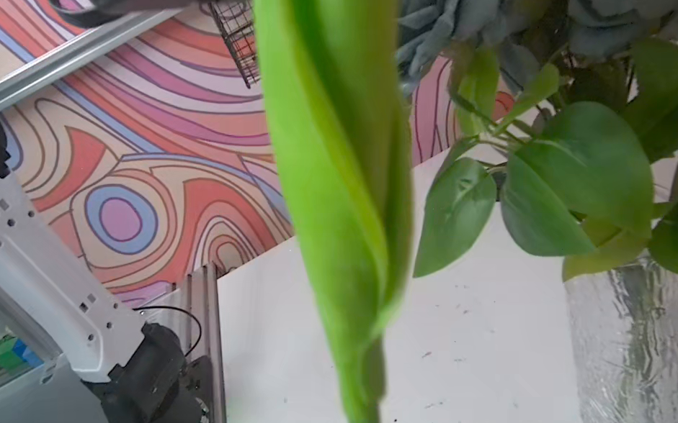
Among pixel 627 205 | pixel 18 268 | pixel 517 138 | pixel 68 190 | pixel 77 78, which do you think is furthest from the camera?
pixel 68 190

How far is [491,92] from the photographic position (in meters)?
0.24

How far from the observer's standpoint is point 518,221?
0.21 meters

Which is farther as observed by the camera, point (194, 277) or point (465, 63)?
point (194, 277)

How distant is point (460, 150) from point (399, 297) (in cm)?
19.9

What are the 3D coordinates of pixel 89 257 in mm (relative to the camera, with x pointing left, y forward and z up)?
(399, 770, -69)

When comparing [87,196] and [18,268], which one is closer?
[18,268]

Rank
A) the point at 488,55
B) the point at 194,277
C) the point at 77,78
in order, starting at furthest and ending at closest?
the point at 194,277 → the point at 77,78 → the point at 488,55

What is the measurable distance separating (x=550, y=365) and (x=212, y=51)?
1.855 feet

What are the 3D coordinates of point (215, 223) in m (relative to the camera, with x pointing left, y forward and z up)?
(0.207, 0.801, -0.018)

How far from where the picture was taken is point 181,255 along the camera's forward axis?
81.0cm

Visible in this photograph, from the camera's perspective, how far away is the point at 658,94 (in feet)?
0.78

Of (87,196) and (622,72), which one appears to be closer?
(622,72)

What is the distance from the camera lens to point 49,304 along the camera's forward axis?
16.23 inches

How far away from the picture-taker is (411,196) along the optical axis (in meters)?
0.06

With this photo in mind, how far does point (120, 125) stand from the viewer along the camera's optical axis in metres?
0.70

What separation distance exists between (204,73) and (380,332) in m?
0.70

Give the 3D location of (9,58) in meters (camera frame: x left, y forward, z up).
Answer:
(0.435, 0.630, 0.188)

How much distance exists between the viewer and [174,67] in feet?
2.25

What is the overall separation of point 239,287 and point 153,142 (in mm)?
241

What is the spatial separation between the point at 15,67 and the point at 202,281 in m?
0.38

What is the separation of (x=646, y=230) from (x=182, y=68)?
63.7 centimetres

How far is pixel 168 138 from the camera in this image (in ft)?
2.38
